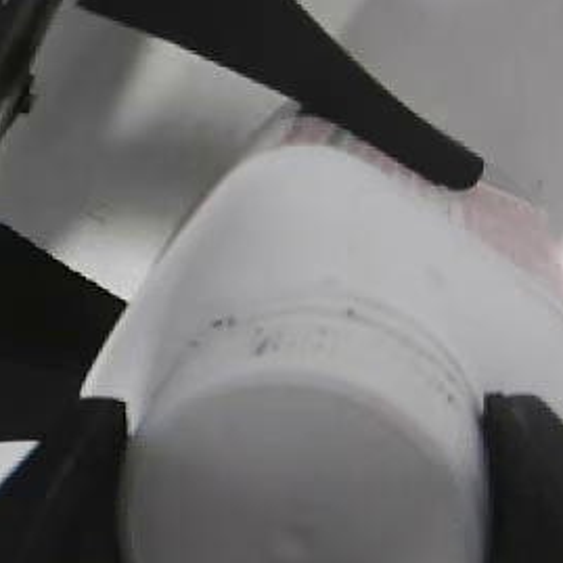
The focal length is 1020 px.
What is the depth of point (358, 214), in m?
0.113
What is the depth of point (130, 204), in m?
0.219
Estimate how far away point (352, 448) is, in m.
0.089
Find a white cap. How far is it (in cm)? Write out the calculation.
Pixel: (306, 476)
Edges: (125, 519), (483, 487)
Apparent size = √((483 − 125)² + (519 − 487)²) = 359 px
Real size ≈ 3.3 cm
Distance = focal length × real size / apparent size = 1020 × 3.3 / 359 = 9.4 cm
